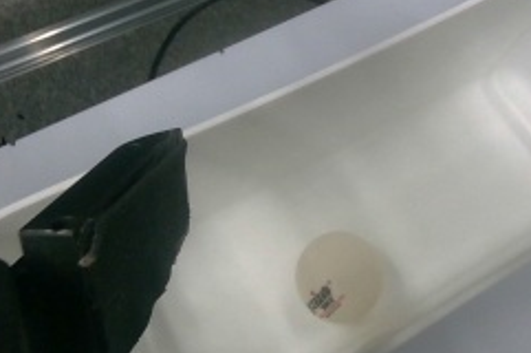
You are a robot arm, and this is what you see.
the white table tennis ball, width

4 centimeters

Distance of the white table tennis ball from the lens?

24 centimeters

